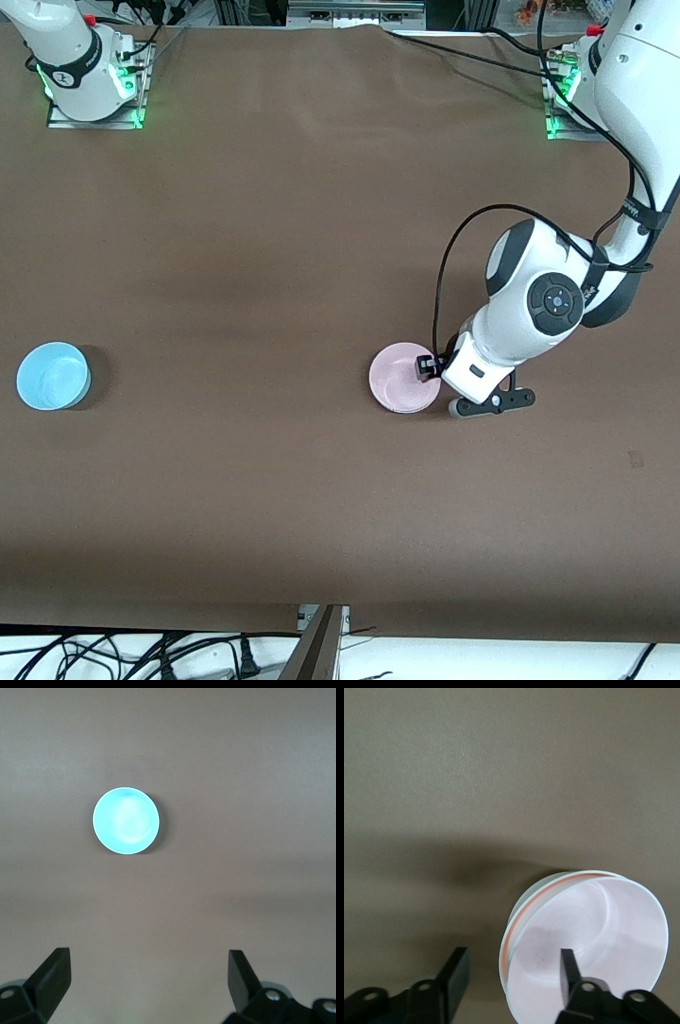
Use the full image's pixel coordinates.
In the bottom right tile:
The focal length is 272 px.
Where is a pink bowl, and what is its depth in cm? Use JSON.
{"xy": [591, 940], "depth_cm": 22.5}
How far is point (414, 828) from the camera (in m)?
0.189
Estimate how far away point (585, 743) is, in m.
0.205
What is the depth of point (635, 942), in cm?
20.9
